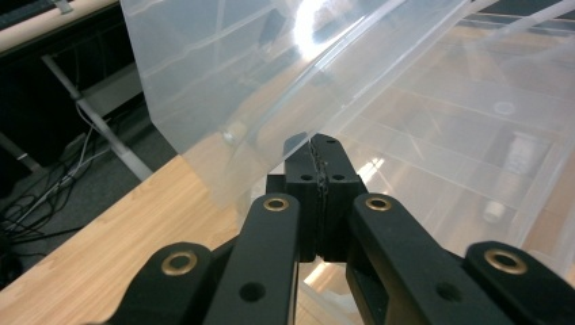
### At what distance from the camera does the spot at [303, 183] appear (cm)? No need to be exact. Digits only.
9

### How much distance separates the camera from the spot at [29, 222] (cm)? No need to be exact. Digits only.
139

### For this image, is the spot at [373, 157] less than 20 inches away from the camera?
yes

